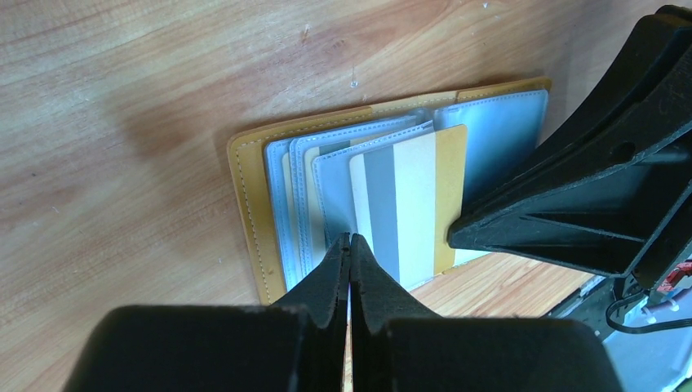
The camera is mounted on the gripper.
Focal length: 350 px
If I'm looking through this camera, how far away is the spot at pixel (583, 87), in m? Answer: 0.20 m.
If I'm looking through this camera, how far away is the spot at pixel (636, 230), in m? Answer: 0.15 m.
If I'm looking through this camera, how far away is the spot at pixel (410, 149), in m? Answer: 0.15 m.
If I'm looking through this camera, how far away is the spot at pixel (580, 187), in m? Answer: 0.15 m.
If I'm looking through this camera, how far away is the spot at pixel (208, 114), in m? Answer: 0.12 m.
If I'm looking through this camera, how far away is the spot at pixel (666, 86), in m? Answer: 0.12 m.
